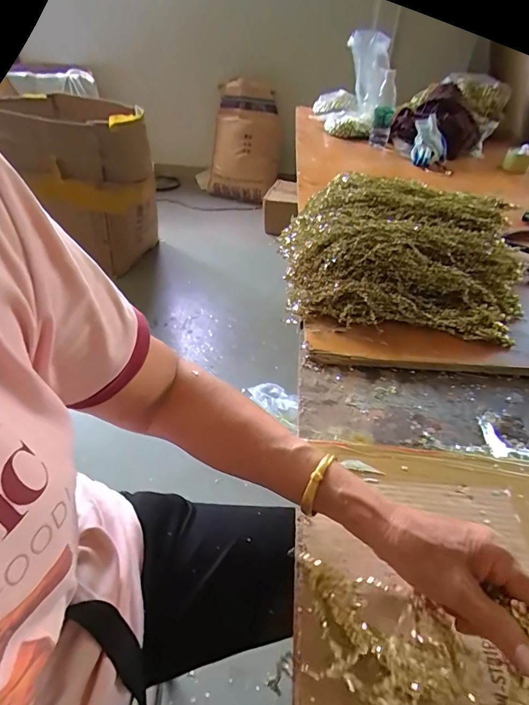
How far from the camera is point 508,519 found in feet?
1.257

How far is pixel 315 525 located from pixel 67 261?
0.304 meters

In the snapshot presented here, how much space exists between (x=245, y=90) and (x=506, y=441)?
2.026 m

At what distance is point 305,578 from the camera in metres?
0.337

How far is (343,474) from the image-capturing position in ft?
1.014

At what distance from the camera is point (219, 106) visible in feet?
6.723

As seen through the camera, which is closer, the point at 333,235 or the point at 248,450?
the point at 248,450

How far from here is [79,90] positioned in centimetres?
192.0

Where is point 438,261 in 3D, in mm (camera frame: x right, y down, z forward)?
(251, -132, 580)

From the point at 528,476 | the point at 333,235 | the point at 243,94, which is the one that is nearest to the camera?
the point at 528,476

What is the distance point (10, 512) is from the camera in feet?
0.632

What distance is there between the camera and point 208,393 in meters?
0.357

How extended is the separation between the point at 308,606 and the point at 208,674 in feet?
1.973

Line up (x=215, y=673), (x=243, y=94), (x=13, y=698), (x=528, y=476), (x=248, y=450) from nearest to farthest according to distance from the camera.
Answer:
1. (x=13, y=698)
2. (x=248, y=450)
3. (x=528, y=476)
4. (x=215, y=673)
5. (x=243, y=94)

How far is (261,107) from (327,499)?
6.850ft

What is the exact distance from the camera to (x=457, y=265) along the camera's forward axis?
0.586 metres

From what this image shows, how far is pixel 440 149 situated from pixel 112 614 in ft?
4.338

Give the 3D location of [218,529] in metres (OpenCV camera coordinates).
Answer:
(-0.050, 0.195, 0.441)

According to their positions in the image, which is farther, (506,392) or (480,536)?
(506,392)

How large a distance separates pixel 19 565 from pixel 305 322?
472mm

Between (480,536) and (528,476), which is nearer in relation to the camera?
(480,536)

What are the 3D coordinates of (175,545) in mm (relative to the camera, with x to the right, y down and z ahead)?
(-92, 200, 415)

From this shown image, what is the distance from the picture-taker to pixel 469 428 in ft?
1.553
